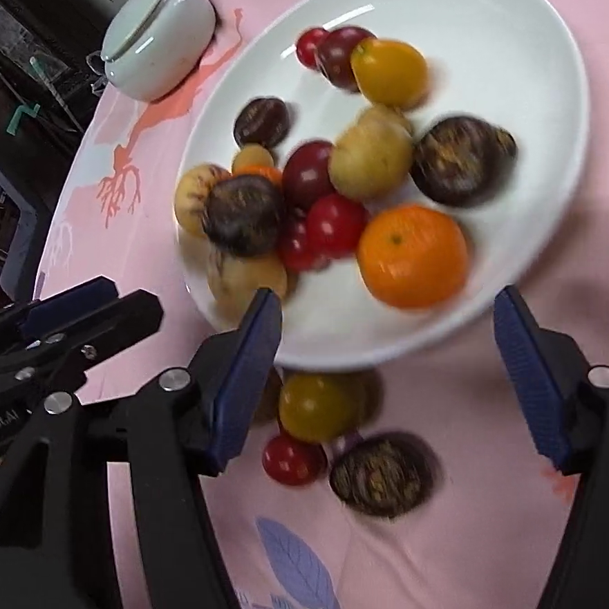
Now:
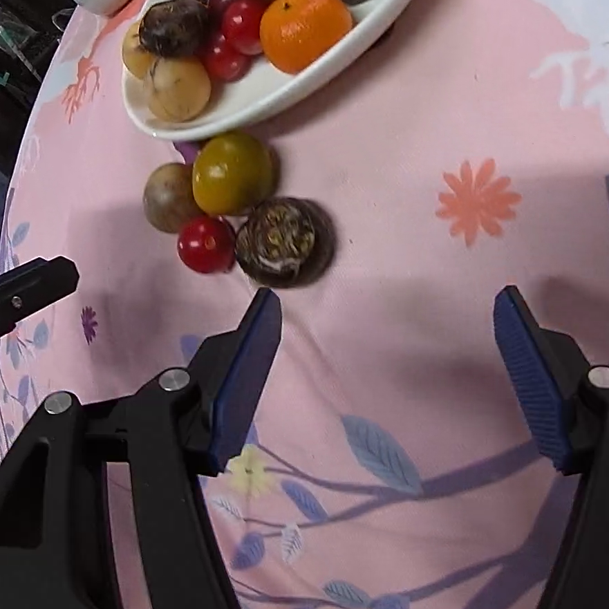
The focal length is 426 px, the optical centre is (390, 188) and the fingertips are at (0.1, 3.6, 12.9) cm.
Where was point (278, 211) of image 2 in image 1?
[382, 460]
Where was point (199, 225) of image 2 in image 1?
[287, 448]
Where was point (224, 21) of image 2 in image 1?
[308, 222]
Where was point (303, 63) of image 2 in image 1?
[411, 305]
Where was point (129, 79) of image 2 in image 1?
[183, 235]
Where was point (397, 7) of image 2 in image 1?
[522, 248]
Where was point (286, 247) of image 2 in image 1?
[389, 490]
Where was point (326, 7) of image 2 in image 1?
[440, 240]
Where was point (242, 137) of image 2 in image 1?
[339, 379]
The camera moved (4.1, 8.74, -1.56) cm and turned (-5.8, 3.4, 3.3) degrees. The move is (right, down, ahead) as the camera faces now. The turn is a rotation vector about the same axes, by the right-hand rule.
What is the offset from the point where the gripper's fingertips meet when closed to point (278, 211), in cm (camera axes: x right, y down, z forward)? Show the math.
Same point in image 1: (382, 460)
Lens distortion: too large to triangulate
Depth by eye ~ 17.7 cm
Right of the camera = (x - centre x) * depth / focal length = (278 - 390) * 17.7 / 426 = -4.7 cm
Down from the camera = (y - centre y) * depth / focal length = (211 - 188) * 17.7 / 426 = 1.0 cm
Offset = (right, down, depth) - fingertips = (-4.7, 1.0, 17.7) - (0.1, 3.6, 12.9) = (-4.8, -2.6, 4.8) cm
If I closed now, would that point be between the fingertips? no
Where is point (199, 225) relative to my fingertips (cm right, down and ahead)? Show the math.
Same point in image 1: (287, 448)
Lens distortion: too large to triangulate
Depth by eye ~ 18.8 cm
Right of the camera ~ -9.1 cm
Down from the camera ~ 1.8 cm
Offset = (right, down, depth) - fingertips = (-9.1, 1.8, 18.8) - (0.1, 3.6, 12.9) = (-9.2, -1.8, 5.9) cm
If I closed now, would that point be between the fingertips? no
